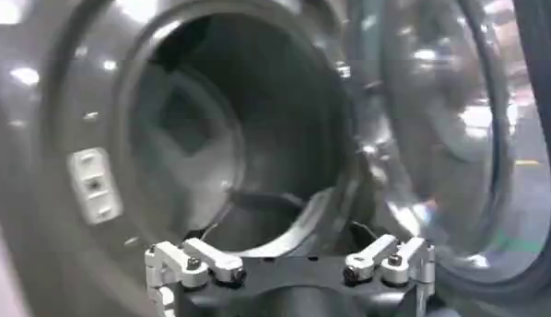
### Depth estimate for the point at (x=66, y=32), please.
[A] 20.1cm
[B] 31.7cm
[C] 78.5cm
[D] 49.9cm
[B]

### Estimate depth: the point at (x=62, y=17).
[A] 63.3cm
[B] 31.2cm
[B]

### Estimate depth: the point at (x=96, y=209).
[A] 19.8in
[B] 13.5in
[B]

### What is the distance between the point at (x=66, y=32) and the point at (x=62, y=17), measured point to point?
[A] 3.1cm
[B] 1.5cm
[B]

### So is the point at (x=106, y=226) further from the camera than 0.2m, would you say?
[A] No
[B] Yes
[B]

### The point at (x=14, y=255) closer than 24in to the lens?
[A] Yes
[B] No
[A]

